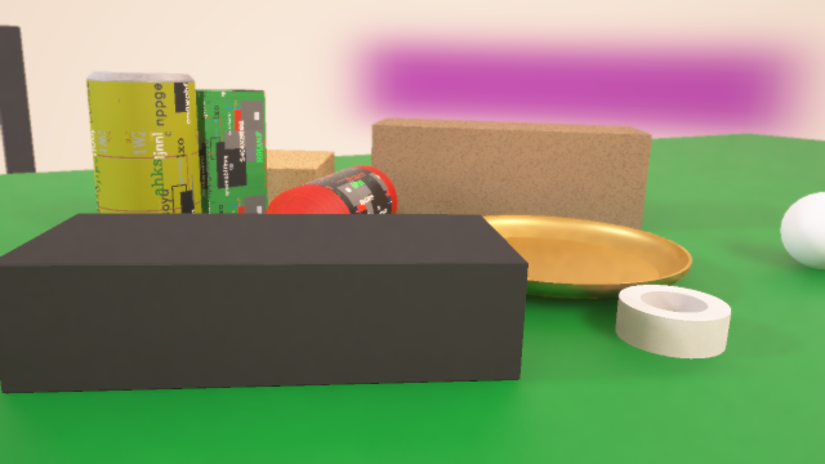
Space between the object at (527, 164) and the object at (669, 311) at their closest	213mm
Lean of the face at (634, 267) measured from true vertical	90 degrees
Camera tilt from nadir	76 degrees
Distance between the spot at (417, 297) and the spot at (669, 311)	132mm
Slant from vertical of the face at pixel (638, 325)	0 degrees
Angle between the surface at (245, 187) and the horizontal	90 degrees
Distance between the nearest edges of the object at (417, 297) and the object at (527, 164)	214mm
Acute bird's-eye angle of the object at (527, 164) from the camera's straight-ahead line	84 degrees
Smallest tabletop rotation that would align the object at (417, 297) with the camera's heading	83 degrees
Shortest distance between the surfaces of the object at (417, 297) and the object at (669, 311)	64mm
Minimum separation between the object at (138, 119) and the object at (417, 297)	83mm
